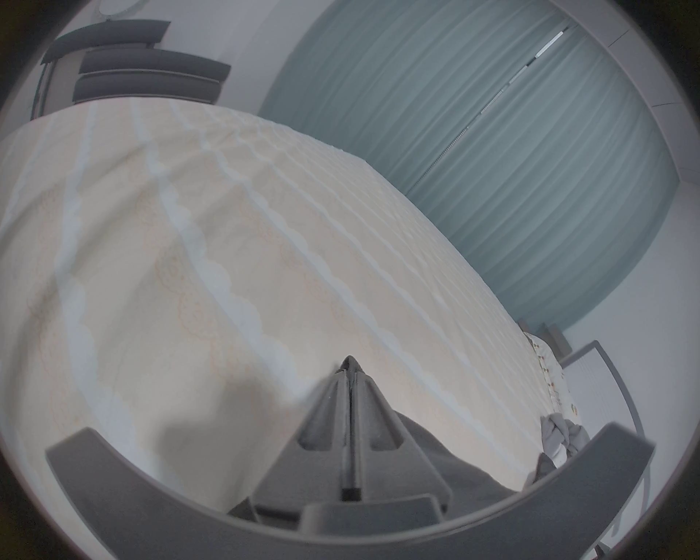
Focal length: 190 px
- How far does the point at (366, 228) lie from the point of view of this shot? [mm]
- 270mm
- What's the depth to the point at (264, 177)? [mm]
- 192mm
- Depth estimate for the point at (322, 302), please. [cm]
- 13.1cm
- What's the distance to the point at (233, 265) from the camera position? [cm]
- 10.5cm
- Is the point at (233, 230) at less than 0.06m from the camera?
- No
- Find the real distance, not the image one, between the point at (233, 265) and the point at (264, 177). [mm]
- 143mm
